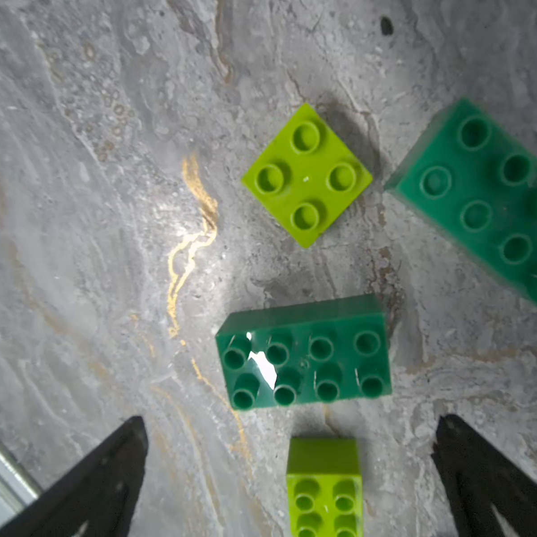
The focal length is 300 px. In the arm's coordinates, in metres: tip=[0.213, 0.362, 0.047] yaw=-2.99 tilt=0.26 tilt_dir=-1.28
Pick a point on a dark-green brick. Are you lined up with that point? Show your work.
Dark-green brick: pixel (304, 353)
Spot straight below the gripper: (299, 402)
Error right in the picture ≈ 0.002 m
Error up in the picture ≈ 0.018 m
Picture right, in the arm's axes = (cos(yaw), sin(yaw)) = (cos(-2.99), sin(-2.99)) = (-0.989, -0.151)
Picture up, in the arm's axes = (-sin(yaw), cos(yaw)) = (0.151, -0.989)
Move = error right × picture right + error up × picture up = 0.002 × (-0.989, -0.151) + 0.018 × (0.151, -0.989) = (0.001, -0.018) m
Goal = tip + move = (0.213, 0.362) + (0.001, -0.018) = (0.214, 0.344) m
Length of the move = √(0.001² + (-0.018)²) = 0.018 m
Lined up (within 0.02 m)? 0.018 < 0.02, so yes
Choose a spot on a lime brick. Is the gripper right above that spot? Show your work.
Lime brick: pixel (323, 483)
Spot straight below the gripper: (299, 402)
Error right in the picture ≈ 0.010 m
Error up in the picture ≈ -0.038 m
Picture right, in the arm's axes = (cos(yaw), sin(yaw)) = (cos(-2.99), sin(-2.99)) = (-0.989, -0.151)
Picture up, in the arm's axes = (-sin(yaw), cos(yaw)) = (0.151, -0.989)
Move = error right × picture right + error up × picture up = 0.010 × (-0.989, -0.151) + (-0.038) × (0.151, -0.989) = (-0.016, 0.036) m
Goal = tip + move = (0.213, 0.362) + (-0.016, 0.036) = (0.197, 0.398) m
Length of the move = √((-0.016)² + 0.036²) = 0.039 m
Lined up (within 0.02 m)? 0.039 ≥ 0.02, so no
